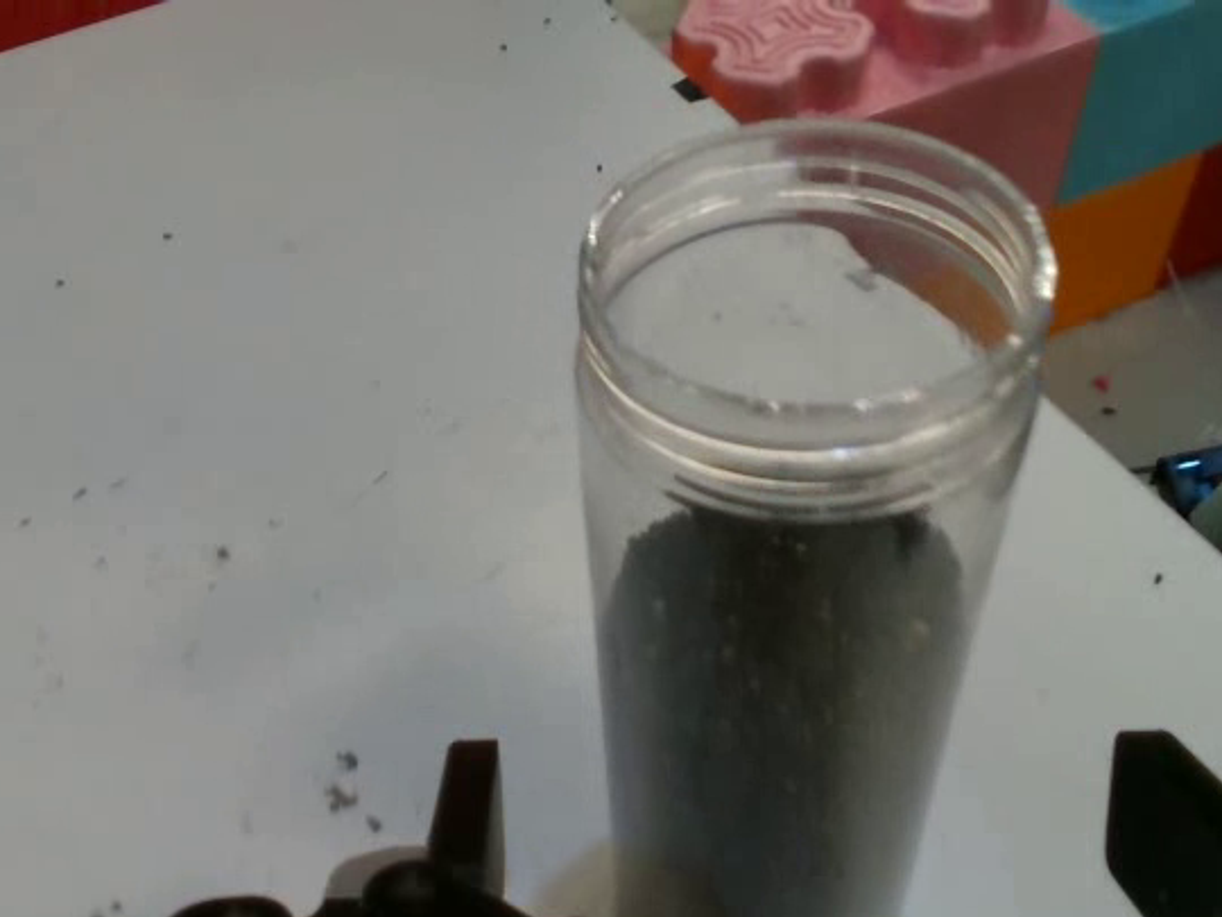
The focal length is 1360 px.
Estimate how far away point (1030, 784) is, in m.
0.331
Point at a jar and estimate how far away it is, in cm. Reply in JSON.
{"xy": [806, 564], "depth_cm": 18.6}
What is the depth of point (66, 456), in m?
0.435
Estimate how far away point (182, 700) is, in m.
0.369
